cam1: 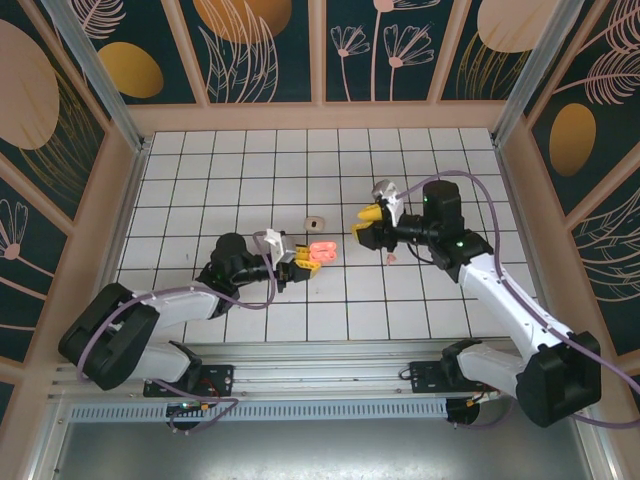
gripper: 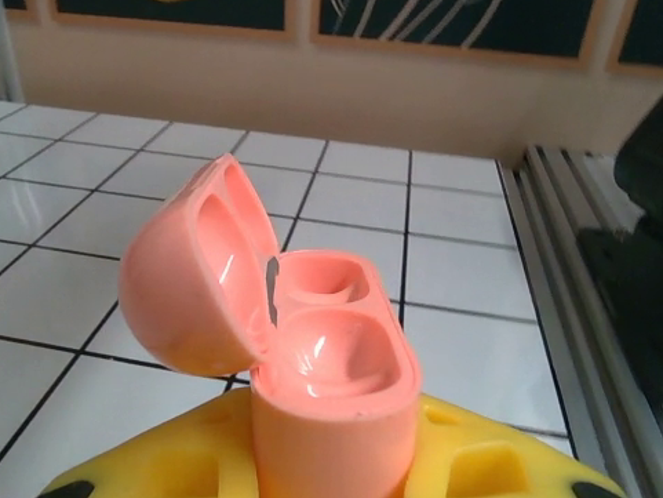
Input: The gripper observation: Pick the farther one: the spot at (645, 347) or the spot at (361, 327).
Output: The spot at (645, 347)
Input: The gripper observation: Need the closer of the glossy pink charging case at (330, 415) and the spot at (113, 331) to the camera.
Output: The glossy pink charging case at (330, 415)
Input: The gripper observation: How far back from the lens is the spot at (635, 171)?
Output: 14.4 in
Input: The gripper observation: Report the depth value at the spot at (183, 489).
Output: 2.8 in
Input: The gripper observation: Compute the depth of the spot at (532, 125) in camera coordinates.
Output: 26.8 in
